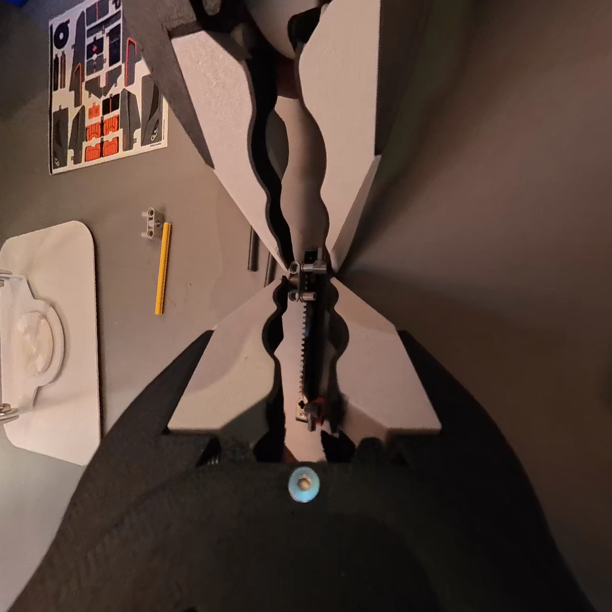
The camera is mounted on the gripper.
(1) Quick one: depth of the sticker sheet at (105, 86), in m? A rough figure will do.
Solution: 0.23 m
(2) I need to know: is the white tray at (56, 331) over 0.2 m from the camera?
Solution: yes
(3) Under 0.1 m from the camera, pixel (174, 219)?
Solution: no
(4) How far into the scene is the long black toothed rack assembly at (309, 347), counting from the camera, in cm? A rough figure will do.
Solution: 15 cm
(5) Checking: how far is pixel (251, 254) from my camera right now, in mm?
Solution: 169 mm
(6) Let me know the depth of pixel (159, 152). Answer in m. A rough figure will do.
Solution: 0.20 m
